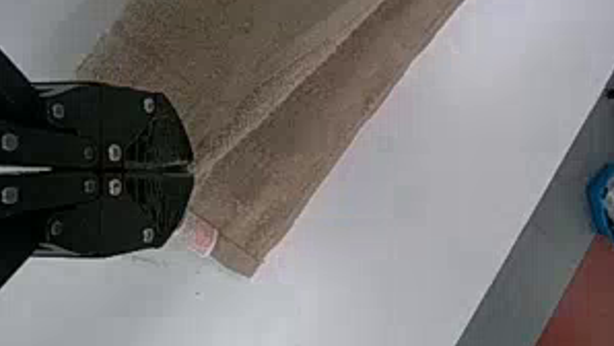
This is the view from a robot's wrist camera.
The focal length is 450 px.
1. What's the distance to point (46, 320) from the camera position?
28.3 cm
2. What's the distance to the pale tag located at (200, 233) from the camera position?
31.3 cm
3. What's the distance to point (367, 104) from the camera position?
35.1 cm
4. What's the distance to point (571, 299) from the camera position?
193.4 cm
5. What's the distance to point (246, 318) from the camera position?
34.0 cm
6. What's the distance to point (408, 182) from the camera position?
38.3 cm
